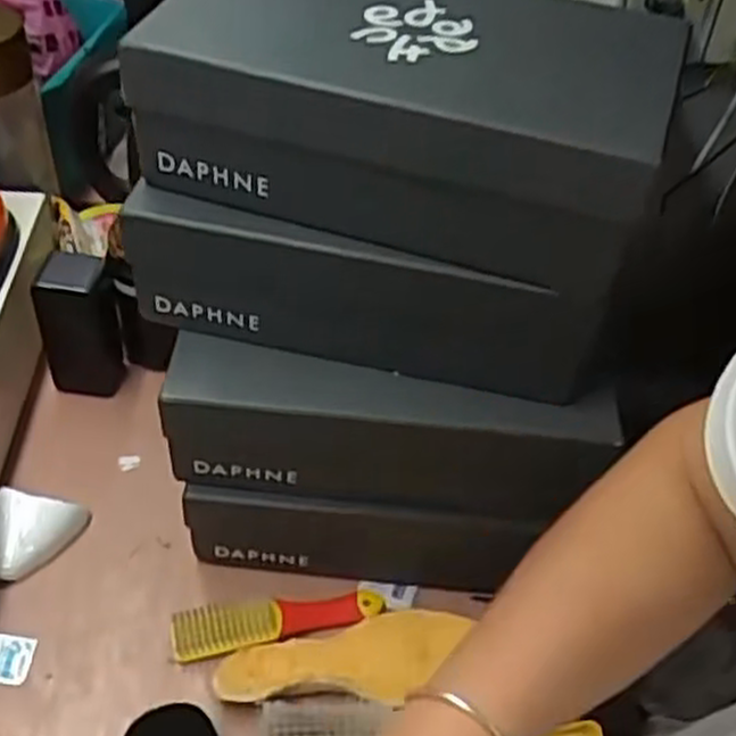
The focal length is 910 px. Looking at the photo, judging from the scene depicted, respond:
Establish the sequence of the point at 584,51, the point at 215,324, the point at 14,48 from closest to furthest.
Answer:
the point at 584,51 → the point at 215,324 → the point at 14,48

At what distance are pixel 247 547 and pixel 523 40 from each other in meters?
0.40

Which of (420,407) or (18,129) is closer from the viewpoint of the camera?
(420,407)

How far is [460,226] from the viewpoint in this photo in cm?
51.5

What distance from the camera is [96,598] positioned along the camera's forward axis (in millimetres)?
682

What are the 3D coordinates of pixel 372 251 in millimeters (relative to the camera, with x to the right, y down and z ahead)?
(2, -68, 537)

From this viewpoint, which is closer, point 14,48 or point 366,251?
point 366,251

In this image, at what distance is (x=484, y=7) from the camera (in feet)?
1.78

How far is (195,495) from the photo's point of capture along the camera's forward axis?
64.1 cm

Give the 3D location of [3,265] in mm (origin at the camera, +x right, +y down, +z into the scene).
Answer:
(-301, -85, 740)

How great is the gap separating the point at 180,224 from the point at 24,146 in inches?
15.65

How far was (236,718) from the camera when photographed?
23.83 inches

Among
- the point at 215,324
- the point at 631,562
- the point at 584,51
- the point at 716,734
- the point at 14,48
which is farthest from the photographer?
the point at 14,48

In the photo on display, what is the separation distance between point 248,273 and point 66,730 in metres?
0.34

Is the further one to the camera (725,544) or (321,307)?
(321,307)

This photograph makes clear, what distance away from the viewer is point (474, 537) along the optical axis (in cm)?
65.2

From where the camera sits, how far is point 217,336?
1.998ft

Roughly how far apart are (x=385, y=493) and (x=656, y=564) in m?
0.25

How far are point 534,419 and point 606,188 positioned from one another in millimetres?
166

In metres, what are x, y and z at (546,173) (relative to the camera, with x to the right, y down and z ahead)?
(0.091, -0.099, 0.472)

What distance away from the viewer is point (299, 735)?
0.59 meters

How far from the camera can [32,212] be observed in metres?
0.82

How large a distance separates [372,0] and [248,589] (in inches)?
16.97
